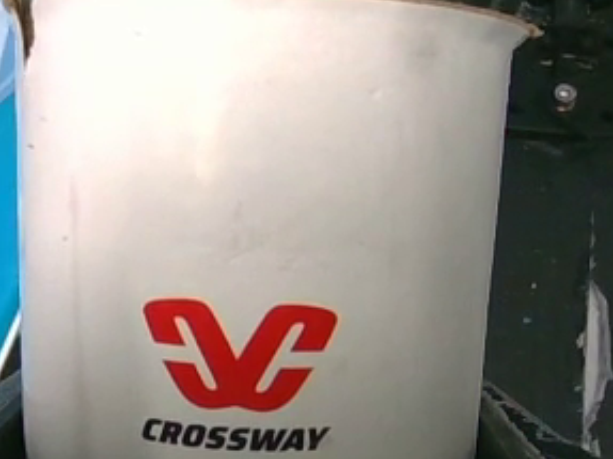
Euclidean pixel x=569, y=451–pixel x=468, y=71 (inches) = 1.9
pixel x=323, y=336 distance from lens (inches) = 3.4
dist pixel x=383, y=65 to pixel x=323, y=336 (inches) = 1.1
dist pixel x=411, y=391 to pixel x=152, y=240 (inches) = 1.3
distance camera to pixel x=468, y=71 (inches) = 3.6
